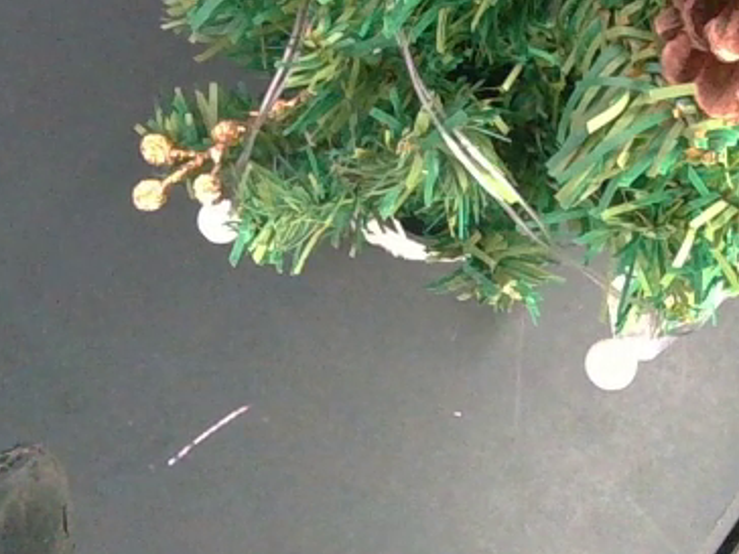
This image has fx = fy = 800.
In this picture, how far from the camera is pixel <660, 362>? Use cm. 40.1
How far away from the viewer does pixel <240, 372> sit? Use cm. 37.5
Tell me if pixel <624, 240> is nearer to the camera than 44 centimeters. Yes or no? yes
